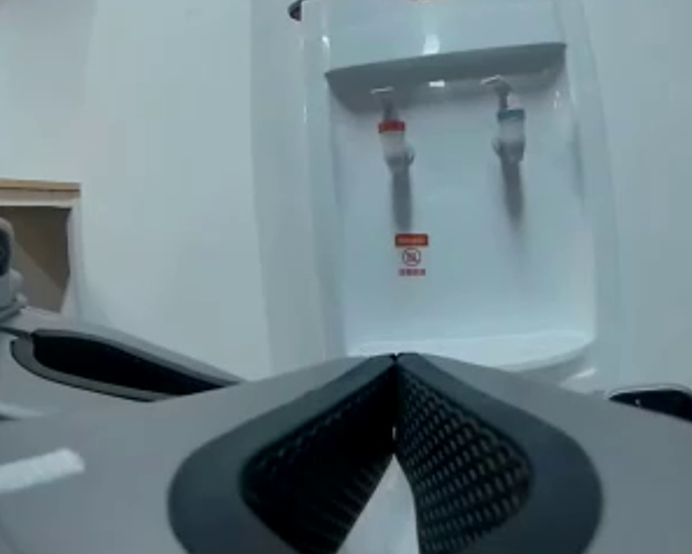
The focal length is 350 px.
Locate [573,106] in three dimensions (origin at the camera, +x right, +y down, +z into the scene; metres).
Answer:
(0.205, -0.147, 0.249)

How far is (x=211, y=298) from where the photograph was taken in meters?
0.65

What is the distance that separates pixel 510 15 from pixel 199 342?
70.5 cm

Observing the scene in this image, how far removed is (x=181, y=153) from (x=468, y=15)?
565 millimetres

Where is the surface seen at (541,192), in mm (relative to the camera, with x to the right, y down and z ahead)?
(184, -74, 294)

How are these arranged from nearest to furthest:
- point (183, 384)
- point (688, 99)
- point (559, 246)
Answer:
point (183, 384), point (559, 246), point (688, 99)

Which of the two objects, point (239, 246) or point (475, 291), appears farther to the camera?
point (239, 246)

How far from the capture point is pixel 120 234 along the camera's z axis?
0.71 meters

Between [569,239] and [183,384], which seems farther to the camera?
[569,239]

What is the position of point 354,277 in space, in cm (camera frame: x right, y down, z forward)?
(0.8, 0.0, 36.1)

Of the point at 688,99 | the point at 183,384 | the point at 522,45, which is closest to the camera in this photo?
the point at 183,384

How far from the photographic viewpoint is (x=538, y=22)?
0.23 metres

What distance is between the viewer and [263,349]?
0.62 metres

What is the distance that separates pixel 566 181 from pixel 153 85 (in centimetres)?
76.3

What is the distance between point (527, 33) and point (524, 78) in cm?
4.5

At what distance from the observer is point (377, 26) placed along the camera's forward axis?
0.28m

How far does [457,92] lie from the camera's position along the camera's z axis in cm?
30.0

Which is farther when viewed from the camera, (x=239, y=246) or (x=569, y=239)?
(x=239, y=246)

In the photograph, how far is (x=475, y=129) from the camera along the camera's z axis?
0.30 metres

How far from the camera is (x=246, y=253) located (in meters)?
0.60

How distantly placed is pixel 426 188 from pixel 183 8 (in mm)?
674

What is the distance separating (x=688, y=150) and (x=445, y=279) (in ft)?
2.06

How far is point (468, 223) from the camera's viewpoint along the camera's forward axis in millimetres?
326
